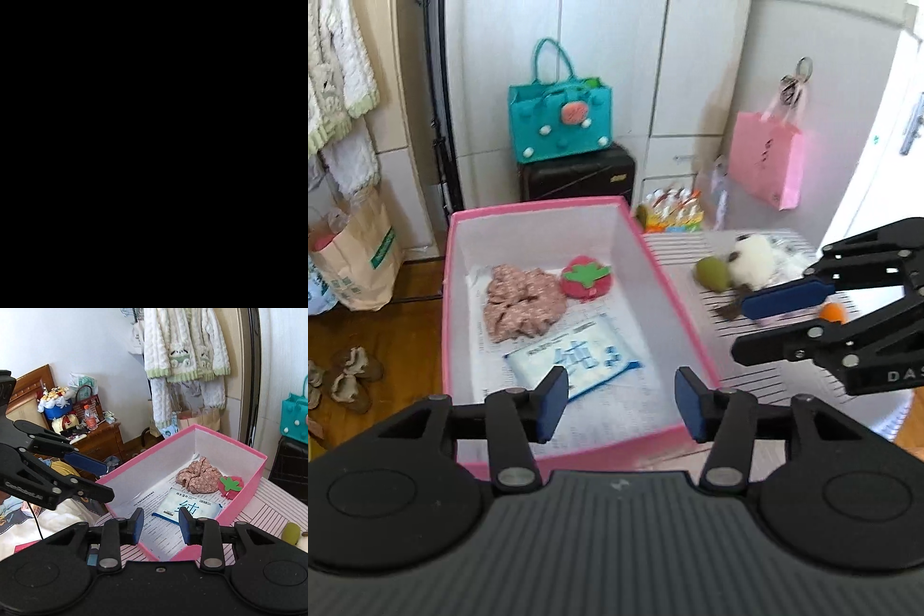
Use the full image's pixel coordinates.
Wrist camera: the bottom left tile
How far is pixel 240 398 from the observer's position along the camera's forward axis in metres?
1.124

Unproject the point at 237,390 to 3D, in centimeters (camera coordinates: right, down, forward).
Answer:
(60.0, -52.7, 111.2)

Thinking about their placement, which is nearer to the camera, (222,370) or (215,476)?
(215,476)

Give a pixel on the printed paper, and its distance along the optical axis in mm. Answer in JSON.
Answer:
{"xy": [160, 539], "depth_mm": 323}

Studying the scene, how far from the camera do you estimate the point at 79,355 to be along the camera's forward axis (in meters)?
1.097

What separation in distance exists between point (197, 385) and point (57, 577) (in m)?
1.501

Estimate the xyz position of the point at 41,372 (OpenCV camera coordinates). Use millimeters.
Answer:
(-815, -659, 966)

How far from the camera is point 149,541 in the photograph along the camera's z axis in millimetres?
323

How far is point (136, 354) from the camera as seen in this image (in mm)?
1286

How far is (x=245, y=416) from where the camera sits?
1.228 m

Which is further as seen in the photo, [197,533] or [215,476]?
[215,476]

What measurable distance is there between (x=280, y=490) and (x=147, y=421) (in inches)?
59.24

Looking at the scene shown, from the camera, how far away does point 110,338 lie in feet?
3.772

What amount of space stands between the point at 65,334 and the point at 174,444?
1.273m

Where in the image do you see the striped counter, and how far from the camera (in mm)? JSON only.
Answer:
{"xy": [279, 504], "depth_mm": 329}

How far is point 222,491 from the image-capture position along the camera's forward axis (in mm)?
373

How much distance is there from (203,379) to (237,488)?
891mm

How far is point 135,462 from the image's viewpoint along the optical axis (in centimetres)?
36.7

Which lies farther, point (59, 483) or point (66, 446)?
point (66, 446)
